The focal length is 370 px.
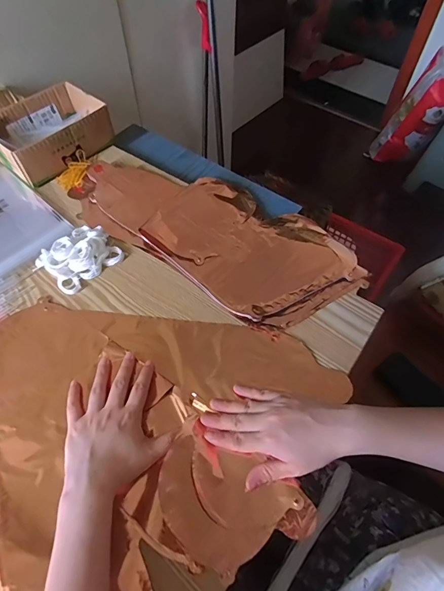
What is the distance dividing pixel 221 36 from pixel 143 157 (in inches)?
35.67

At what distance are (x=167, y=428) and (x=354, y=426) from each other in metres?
0.202

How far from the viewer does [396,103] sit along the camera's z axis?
7.311 feet

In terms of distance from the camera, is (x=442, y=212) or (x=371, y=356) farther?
(x=442, y=212)

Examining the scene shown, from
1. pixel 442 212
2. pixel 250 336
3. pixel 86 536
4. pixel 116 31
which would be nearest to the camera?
pixel 86 536

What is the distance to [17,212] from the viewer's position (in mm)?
597

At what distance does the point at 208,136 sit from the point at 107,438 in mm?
1207

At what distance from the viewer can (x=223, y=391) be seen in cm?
44.0

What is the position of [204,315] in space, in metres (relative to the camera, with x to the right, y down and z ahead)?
(-0.024, 0.027, 0.497)

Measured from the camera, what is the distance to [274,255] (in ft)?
1.821

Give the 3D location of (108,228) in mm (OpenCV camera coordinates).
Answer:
(-179, -106, 581)

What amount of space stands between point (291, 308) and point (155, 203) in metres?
0.277

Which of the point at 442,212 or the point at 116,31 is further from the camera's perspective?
the point at 442,212

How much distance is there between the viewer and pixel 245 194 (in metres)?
0.636

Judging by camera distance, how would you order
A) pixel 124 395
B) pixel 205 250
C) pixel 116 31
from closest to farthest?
pixel 124 395 → pixel 205 250 → pixel 116 31

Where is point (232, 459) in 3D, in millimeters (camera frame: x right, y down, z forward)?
(11, 176, 395)

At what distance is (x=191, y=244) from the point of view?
55.2cm

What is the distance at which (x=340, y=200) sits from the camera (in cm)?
218.6

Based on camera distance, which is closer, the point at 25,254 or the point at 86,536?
the point at 86,536

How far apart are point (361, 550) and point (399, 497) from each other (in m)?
0.120

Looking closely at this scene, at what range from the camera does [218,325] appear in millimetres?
487

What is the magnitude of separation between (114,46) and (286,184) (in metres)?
0.542

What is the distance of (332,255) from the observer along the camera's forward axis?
1.836 ft
